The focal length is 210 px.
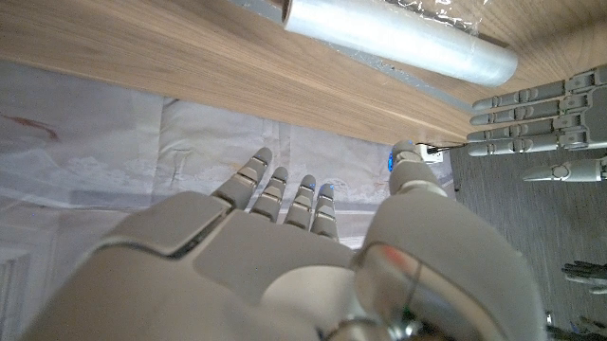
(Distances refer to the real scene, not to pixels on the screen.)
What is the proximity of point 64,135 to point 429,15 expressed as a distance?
0.519m

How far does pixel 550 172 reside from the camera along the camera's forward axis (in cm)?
25.3

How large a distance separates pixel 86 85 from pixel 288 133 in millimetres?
362

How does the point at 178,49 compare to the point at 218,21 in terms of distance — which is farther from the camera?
the point at 178,49

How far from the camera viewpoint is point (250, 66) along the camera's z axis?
1.046ft

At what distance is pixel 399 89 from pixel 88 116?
522 millimetres

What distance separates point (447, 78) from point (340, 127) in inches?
9.99

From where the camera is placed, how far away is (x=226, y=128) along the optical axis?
1.465ft

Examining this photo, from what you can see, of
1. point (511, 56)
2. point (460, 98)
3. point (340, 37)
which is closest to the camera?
point (340, 37)

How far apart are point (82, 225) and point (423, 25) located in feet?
1.685

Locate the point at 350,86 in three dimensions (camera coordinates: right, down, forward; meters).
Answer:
(0.076, -0.150, 0.374)

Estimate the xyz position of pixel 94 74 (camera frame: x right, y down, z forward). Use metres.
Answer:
(-0.331, -0.149, 0.327)

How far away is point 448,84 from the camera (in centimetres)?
37.3

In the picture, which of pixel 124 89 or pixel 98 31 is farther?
pixel 124 89

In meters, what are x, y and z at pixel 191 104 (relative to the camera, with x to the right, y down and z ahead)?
(-0.232, -0.135, 0.420)

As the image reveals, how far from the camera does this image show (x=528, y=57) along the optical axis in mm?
308

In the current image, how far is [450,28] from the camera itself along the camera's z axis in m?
0.233

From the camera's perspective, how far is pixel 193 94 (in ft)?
1.274

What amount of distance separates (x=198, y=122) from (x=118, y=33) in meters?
0.177

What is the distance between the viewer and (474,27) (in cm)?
25.6

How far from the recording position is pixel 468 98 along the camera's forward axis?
422 millimetres

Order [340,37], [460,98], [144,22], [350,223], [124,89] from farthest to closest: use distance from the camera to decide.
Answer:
[350,223] → [460,98] → [124,89] → [144,22] → [340,37]

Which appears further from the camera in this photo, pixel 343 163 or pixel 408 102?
pixel 343 163
